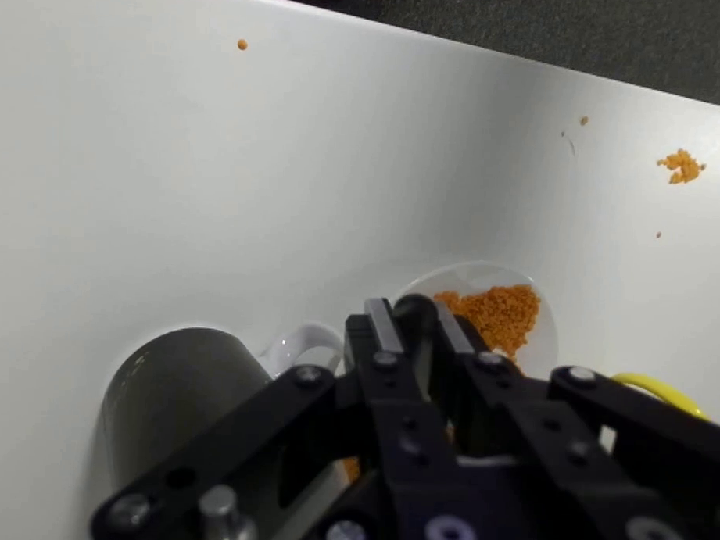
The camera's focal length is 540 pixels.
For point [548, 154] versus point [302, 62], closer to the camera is point [302, 62].
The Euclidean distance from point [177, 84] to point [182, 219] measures 6.1 cm.
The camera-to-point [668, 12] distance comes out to 172.2 cm.
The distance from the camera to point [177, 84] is 23.3 cm.
